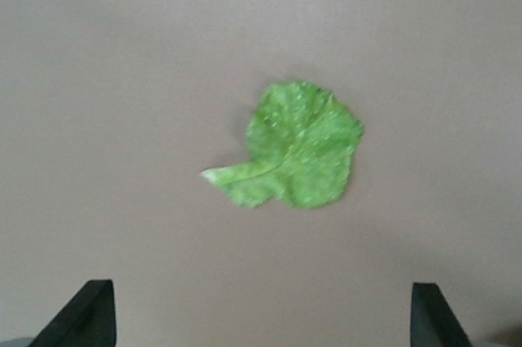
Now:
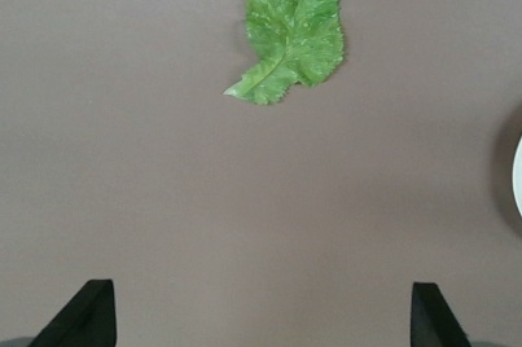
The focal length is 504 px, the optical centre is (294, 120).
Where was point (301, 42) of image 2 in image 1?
[302, 159]
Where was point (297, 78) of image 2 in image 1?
[282, 193]
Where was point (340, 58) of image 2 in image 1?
[335, 195]
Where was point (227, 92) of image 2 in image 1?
[205, 173]
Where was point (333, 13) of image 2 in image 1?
[350, 144]
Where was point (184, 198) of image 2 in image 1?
[116, 257]
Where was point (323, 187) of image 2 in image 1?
[261, 314]
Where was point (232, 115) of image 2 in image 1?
[200, 198]
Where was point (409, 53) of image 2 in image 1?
[413, 223]
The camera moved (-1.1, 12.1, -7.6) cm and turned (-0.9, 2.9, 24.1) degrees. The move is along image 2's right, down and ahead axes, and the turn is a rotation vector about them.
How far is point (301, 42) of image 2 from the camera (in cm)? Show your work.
Same point in image 1: (302, 159)
Lens distortion: small
With the camera's turn undone = (302, 159) rotated by (0.9, -2.9, -24.1) degrees = (291, 150)
Shift in y = 150 − 42 = 108 px
Pixels from centre = 150 − 120 = 30 px
Depth = (focal length × move down − pixels from centre × move ahead) ÷ shift = (504 × 12.1 − 30 × (-7.6)) ÷ 108 = (6098.4 − (-228)) ÷ 108 = 6326.4 ÷ 108 = 58.6 cm
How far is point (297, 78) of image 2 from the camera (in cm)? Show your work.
Same point in image 1: (282, 193)
Lens distortion: small
With the camera's turn undone = (282, 193) rotated by (0.9, -2.9, -24.1) degrees = (286, 189)
Shift in y = 189 − 78 = 111 px
Pixels from centre = 189 − 120 = 69 px
Depth = (focal length × move down − pixels from centre × move ahead) ÷ shift = (504 × 12.1 − 69 × (-7.6)) ÷ 111 = (6098.4 − (-524.4)) ÷ 111 = 6622.8 ÷ 111 = 59.7 cm
